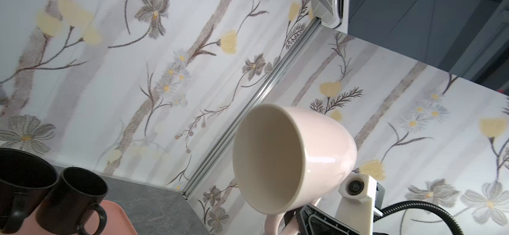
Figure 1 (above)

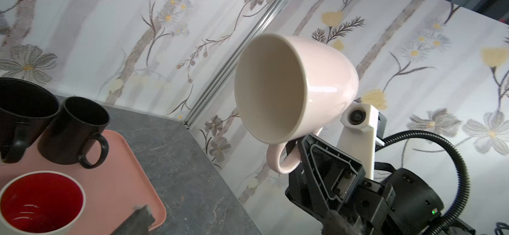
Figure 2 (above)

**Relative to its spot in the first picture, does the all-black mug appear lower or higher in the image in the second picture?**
higher

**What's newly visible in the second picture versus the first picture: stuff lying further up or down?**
down

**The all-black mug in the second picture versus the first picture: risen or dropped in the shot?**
risen

